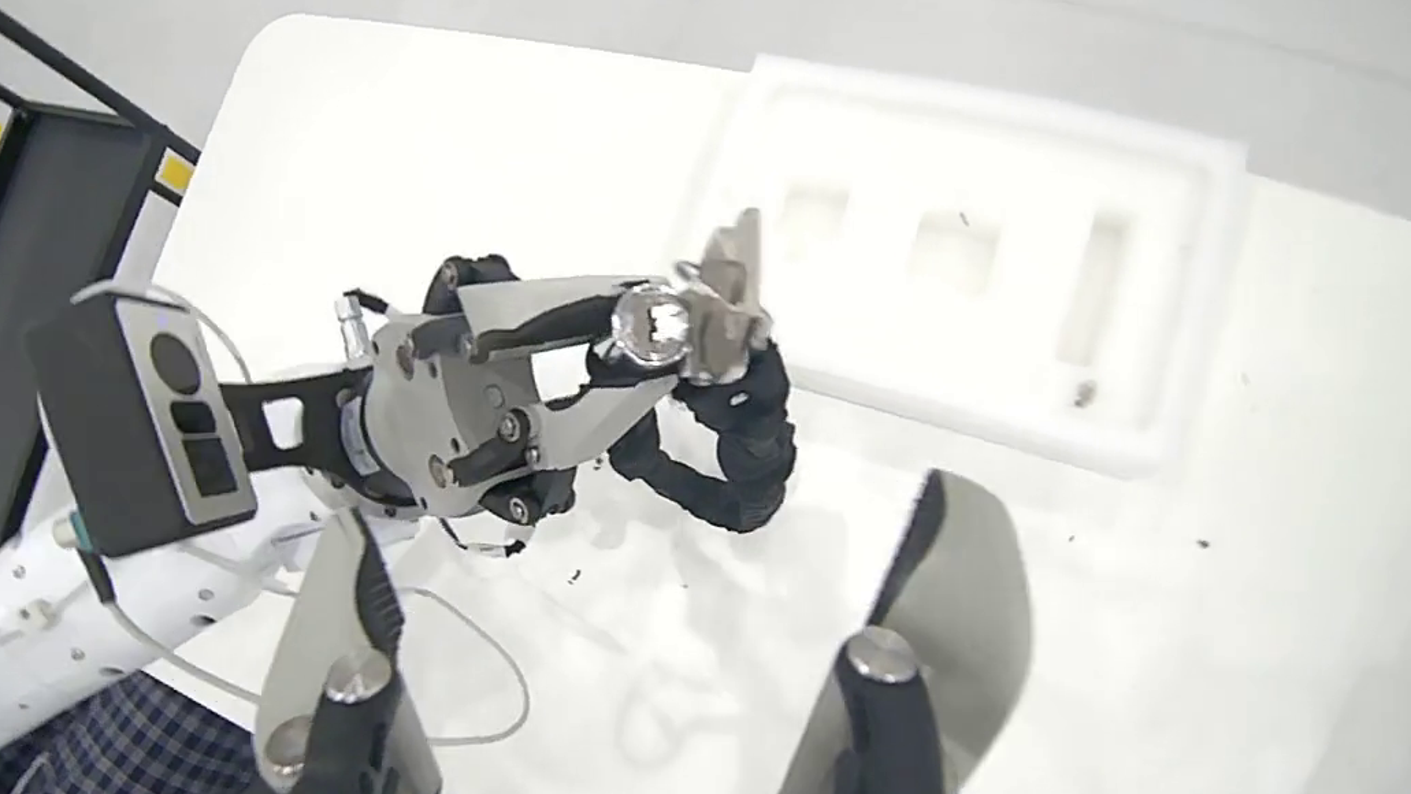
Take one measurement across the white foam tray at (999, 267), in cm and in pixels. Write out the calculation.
True span ~ 21.2 cm
Edges: (913, 416), (993, 92)
Span in the image = sqrt((993 - 913)**2 + (416 - 92)**2) = 334 px
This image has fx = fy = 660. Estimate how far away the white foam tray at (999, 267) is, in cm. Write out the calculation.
Distance = focal length * true span / span in the image = 660 * 21.2 / 334 = 41.9 cm
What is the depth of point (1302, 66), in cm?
91.2
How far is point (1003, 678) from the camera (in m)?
0.083
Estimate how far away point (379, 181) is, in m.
0.546
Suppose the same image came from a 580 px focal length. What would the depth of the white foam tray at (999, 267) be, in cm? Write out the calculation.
Distance = focal length * true span / span in the image = 580 * 21.2 / 334 = 36.8 cm
